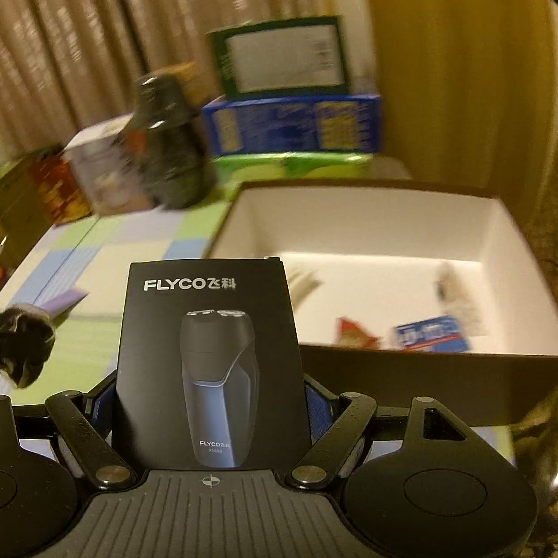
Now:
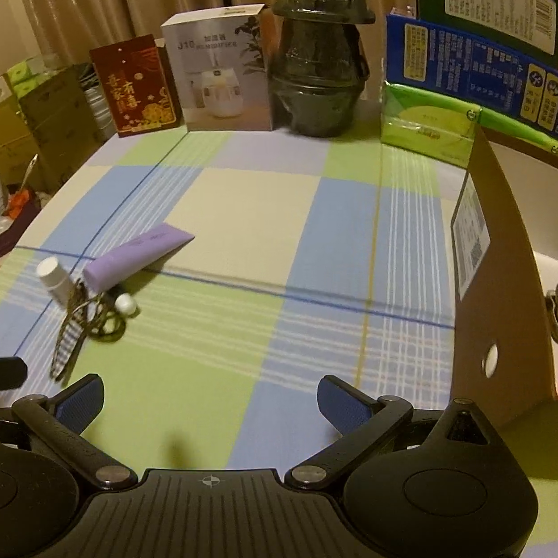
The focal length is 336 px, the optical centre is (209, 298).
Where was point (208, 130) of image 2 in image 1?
[111, 216]
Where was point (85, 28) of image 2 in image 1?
[37, 117]
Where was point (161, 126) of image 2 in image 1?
[80, 216]
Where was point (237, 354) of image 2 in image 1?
[99, 353]
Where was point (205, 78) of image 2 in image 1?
[100, 181]
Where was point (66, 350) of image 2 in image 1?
hidden
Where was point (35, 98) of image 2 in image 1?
out of view
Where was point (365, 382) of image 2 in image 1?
hidden
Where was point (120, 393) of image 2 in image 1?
[42, 381]
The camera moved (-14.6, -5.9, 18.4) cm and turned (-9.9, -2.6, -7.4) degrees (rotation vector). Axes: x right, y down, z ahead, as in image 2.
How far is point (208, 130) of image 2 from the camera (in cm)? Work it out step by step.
Match in image 1: (111, 216)
Lens distortion: too large to triangulate
Estimated depth ≈ 45.9 cm
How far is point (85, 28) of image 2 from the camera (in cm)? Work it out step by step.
Match in image 1: (37, 117)
Lens distortion: too large to triangulate
Estimated depth ≈ 115.3 cm
